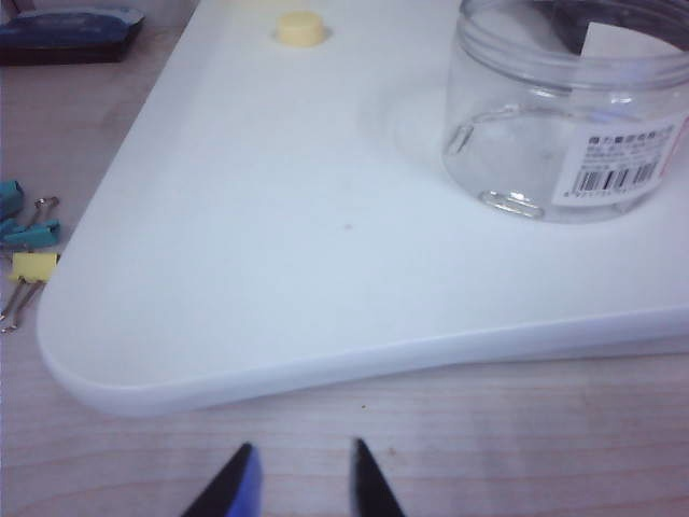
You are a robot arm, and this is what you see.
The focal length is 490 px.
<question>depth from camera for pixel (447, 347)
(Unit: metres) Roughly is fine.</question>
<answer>roughly 0.17 m</answer>
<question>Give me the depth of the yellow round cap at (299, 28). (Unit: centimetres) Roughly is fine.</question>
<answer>roughly 33 cm</answer>
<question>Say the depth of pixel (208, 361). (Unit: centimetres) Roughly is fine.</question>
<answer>roughly 16 cm</answer>
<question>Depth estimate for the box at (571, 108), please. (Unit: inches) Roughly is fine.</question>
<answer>roughly 7 in</answer>
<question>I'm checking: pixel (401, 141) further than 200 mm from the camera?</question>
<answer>yes</answer>
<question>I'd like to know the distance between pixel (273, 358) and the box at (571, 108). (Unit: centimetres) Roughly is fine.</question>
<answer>roughly 13 cm</answer>
